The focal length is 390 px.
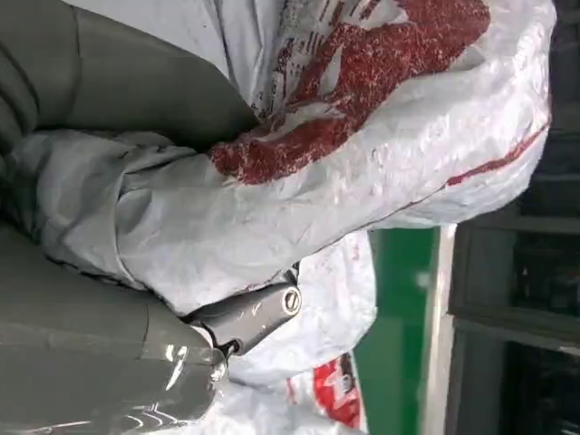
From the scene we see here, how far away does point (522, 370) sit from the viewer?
7.279ft

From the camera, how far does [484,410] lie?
2.285m

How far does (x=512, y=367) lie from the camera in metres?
2.244

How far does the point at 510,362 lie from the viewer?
2.250m

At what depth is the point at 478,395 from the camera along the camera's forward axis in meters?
2.311
